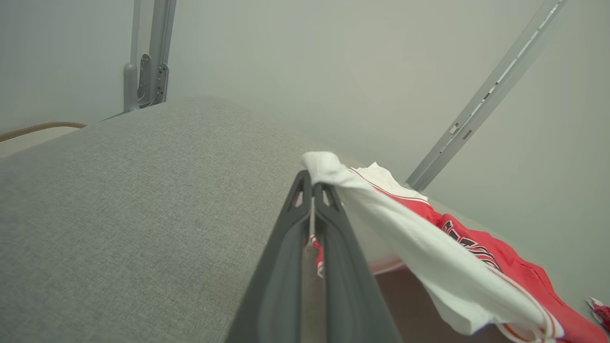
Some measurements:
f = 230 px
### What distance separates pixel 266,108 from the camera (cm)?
82.7 cm.

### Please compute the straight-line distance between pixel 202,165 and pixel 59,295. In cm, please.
17.7 cm.

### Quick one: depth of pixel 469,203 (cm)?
83.1 cm.

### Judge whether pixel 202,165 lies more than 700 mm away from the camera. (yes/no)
No.

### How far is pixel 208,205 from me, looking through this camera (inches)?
10.0 in.

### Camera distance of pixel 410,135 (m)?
0.770 m.

